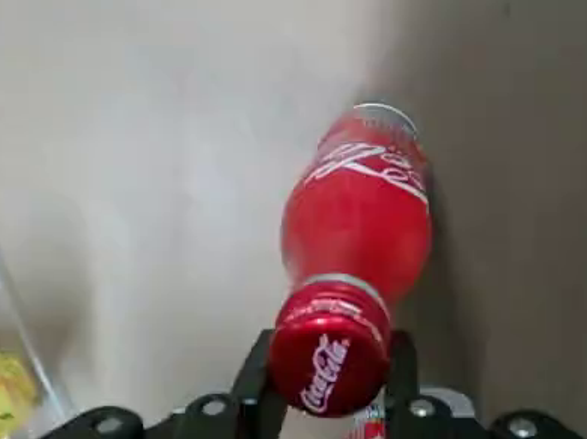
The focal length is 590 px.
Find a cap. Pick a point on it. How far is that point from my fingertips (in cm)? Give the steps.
Where the fingertips would meet: at (337, 363), depth ≈ 15.6 cm
Cap: at (330, 339), depth ≈ 13.3 cm
Ahead = object depth − fingertip depth = 13.3 − 15.6 = -2.3 cm
Right of the fingertips ≈ 0.0 cm
Down from the fingertips ≈ -1.3 cm
Distance = √(ahead² + right² + down²) = √((-2.3)² + 0.0² + (-1.3)²) = 2.6 cm
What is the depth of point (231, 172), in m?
0.343
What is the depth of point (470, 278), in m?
0.350
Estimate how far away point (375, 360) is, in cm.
13.3
